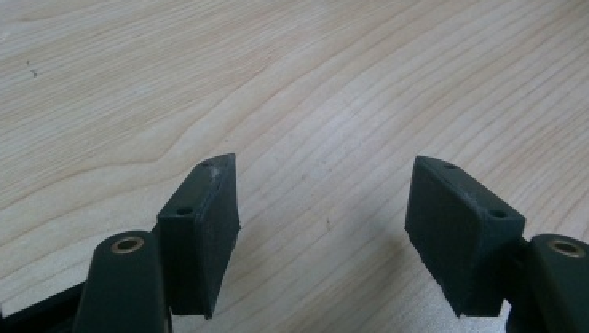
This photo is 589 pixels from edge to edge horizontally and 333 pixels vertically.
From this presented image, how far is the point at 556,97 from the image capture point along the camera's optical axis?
0.467 feet

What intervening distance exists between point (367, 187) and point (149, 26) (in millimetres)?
127

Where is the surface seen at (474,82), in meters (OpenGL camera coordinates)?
(0.076, 0.036, -0.147)

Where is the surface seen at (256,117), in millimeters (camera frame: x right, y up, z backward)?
(-15, 20, -138)

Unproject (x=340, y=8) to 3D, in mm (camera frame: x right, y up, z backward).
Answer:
(22, 77, -169)

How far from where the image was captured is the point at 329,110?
14.0 cm

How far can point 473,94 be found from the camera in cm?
14.4

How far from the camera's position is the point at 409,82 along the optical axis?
147 mm

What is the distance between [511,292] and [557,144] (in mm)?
91

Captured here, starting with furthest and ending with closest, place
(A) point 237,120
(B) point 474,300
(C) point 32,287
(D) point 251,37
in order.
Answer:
(D) point 251,37 → (A) point 237,120 → (C) point 32,287 → (B) point 474,300

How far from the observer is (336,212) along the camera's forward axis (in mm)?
119

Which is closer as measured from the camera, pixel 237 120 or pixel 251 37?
pixel 237 120

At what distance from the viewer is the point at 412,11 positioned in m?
0.17

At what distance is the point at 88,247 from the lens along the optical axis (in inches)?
4.43

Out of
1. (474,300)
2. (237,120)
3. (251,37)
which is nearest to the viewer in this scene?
(474,300)

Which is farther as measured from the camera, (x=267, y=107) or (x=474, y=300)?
(x=267, y=107)

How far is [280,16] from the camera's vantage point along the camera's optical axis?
0.546ft

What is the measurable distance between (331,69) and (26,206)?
127 millimetres

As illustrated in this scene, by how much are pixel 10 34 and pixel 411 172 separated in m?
0.19

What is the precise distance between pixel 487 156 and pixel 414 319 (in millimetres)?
67

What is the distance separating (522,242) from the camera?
0.07 meters

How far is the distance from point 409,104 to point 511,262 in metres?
0.09

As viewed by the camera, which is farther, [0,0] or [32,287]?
[0,0]
